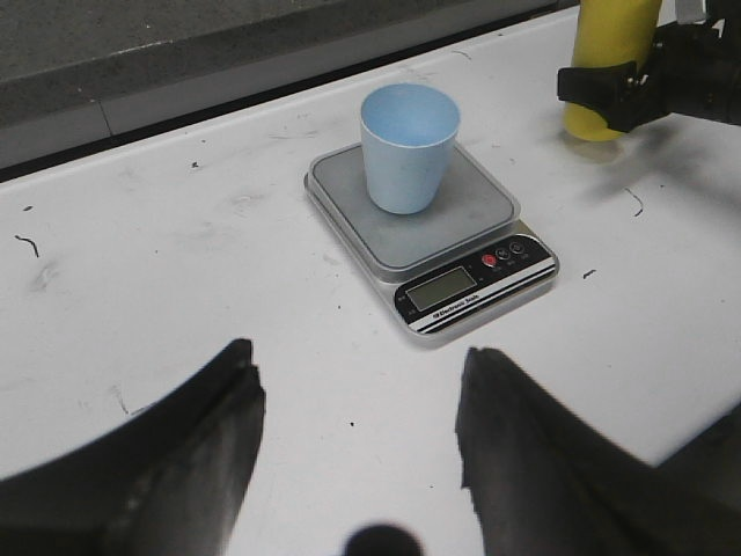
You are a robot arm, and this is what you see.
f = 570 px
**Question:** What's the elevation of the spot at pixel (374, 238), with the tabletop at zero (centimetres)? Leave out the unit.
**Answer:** 3.6

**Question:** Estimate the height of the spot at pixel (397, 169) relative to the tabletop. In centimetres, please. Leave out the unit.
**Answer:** 9.6

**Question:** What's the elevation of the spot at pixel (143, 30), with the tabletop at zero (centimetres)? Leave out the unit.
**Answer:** 9.7

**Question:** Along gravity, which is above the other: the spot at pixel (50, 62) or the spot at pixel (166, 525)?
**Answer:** spot at pixel (166, 525)

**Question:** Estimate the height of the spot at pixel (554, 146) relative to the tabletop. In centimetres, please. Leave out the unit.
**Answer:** 0.0

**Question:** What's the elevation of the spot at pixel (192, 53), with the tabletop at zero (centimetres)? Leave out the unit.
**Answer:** 8.0

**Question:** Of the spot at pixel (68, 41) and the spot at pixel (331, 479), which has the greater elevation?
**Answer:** spot at pixel (68, 41)

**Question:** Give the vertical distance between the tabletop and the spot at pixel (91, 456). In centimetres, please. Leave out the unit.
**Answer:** 30.1

